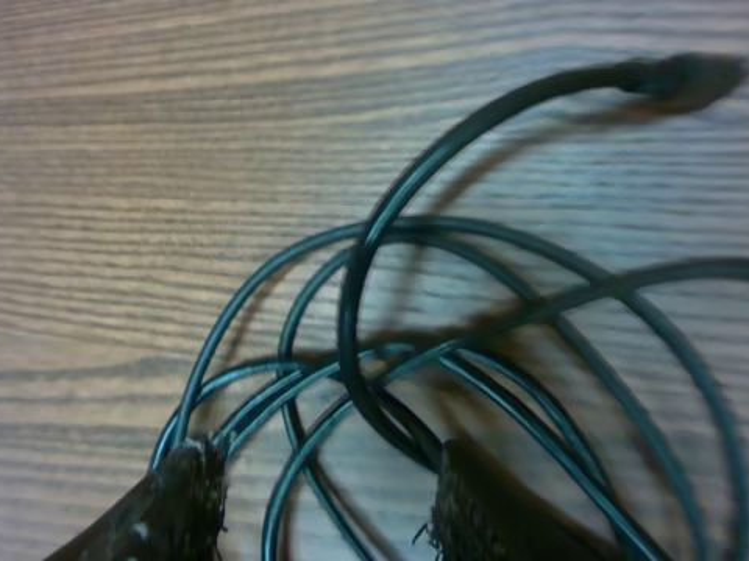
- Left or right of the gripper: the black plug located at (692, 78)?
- Right
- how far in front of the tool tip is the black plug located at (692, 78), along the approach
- ~2.7 in
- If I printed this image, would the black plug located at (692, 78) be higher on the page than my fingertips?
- Yes
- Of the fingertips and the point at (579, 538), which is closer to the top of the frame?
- The fingertips
